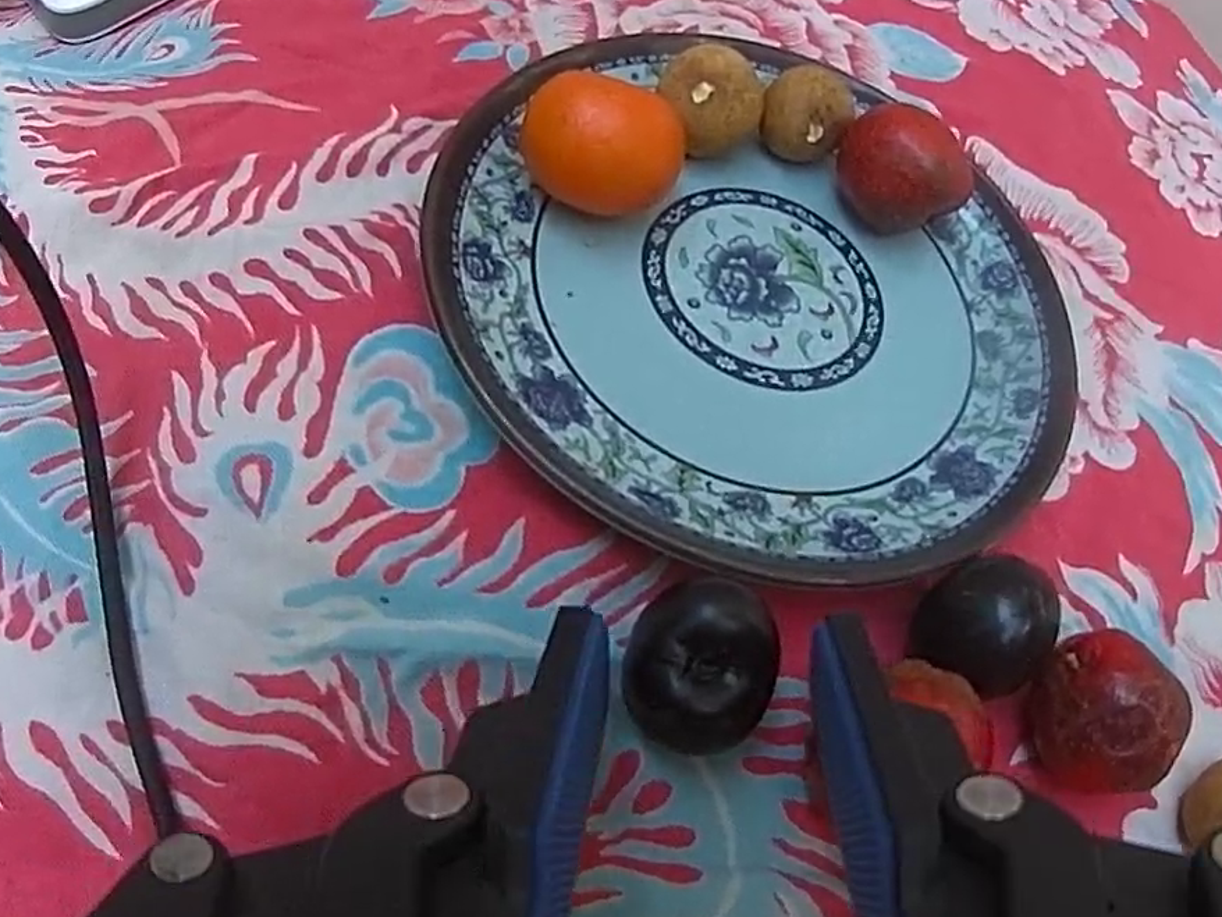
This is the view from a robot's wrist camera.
[request] Reading the image from its top edge downward, does the wrinkled red fruit at column 1111, row 717 come after the orange at column 600, row 145?
1. no 2. yes
[reply] 2
[request] If the wrinkled red fruit at column 1111, row 717 is handed over to where the orange at column 600, row 145 sits, which way does it travel in the image, right or left?
1. left 2. right
[reply] 1
[request] If the camera image were flipped horizontally, on which side of the wrinkled red fruit at column 1111, row 717 would the orange at column 600, row 145 appear, left or right?
1. left 2. right
[reply] 2
